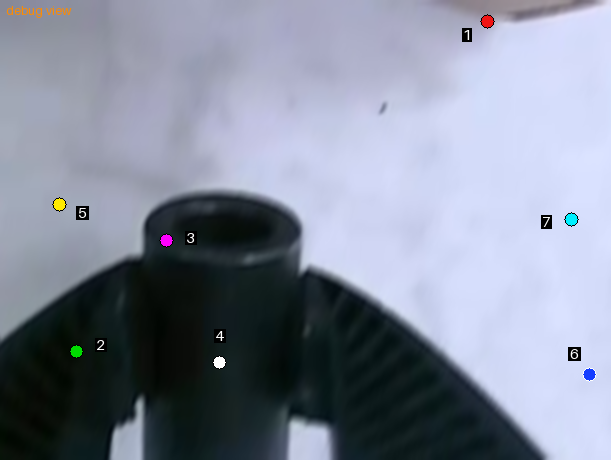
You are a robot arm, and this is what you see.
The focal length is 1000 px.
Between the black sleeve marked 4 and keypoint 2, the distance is 1.8cm.
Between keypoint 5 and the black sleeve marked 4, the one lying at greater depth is keypoint 5.
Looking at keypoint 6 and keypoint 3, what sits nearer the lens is keypoint 3.
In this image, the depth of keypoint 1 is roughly 15.4cm.
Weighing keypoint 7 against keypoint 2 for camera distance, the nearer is keypoint 2.
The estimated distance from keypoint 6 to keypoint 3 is 7.5cm.
